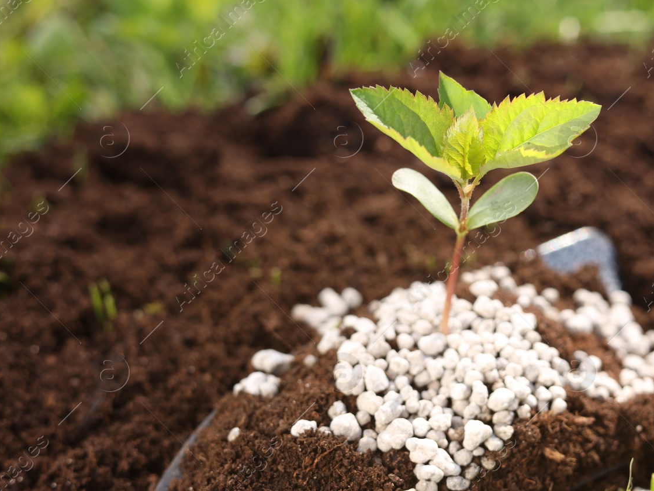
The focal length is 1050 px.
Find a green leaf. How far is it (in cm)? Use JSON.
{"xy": [533, 130], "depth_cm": 28.4}
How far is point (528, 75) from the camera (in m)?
0.49
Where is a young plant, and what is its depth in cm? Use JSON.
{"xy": [472, 150], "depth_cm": 28.2}
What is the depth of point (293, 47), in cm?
51.3
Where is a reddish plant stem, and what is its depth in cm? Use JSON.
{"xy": [456, 255], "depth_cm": 30.1}
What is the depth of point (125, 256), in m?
0.40
